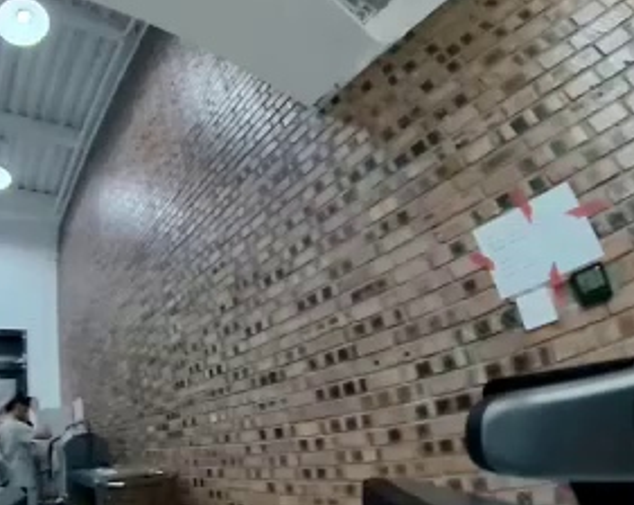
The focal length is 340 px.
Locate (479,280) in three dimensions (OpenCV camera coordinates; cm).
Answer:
(46.8, 6.8, 101.3)

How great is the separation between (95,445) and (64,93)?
4.569 meters

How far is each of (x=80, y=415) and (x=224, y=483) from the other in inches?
116.33

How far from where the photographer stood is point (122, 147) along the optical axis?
3.066 metres

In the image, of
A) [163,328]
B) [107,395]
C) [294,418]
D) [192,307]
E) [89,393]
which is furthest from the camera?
[89,393]

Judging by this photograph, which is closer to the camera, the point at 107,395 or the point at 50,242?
the point at 107,395

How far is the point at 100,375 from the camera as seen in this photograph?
2.750m

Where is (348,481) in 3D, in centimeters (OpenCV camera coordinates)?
(16.1, 79.7, 109.4)

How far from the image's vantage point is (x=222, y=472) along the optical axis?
147.3cm

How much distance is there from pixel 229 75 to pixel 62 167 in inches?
178.81

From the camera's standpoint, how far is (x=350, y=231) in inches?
51.49

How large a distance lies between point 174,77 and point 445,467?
2.959 metres

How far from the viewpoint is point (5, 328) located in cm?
361.0

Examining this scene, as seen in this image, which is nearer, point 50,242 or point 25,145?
point 25,145

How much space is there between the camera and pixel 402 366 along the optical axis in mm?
1095

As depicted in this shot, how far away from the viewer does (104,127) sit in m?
3.676

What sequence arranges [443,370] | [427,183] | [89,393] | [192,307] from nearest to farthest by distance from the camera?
[443,370] → [427,183] → [192,307] → [89,393]

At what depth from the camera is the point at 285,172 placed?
61.62 inches

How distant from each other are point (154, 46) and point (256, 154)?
230.9 centimetres

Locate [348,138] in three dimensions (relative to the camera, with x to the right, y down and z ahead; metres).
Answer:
(0.132, -0.439, 1.380)

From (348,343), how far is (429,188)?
0.583m

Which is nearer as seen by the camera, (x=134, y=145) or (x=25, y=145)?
(x=134, y=145)

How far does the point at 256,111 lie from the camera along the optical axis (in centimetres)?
176.6
